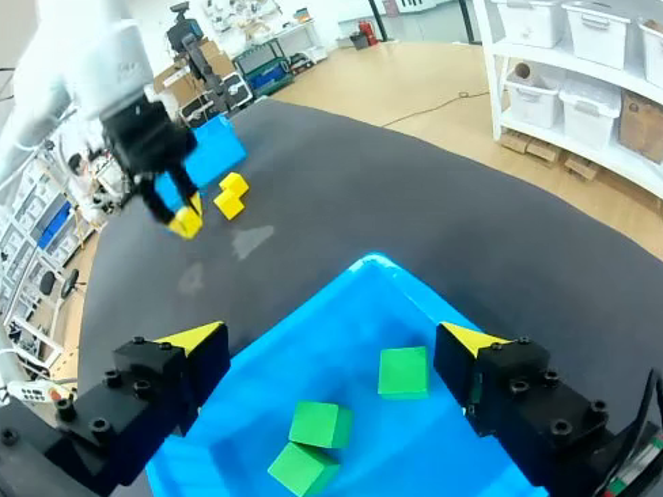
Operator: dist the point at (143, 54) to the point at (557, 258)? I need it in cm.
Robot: About 43.5 cm
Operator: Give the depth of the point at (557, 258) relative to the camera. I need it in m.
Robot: About 0.184 m
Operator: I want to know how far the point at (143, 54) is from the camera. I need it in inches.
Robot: About 7.7 in
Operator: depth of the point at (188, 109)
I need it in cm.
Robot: About 295.2 cm
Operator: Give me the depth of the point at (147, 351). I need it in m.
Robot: About 0.069 m
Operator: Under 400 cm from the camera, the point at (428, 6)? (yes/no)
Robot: Yes
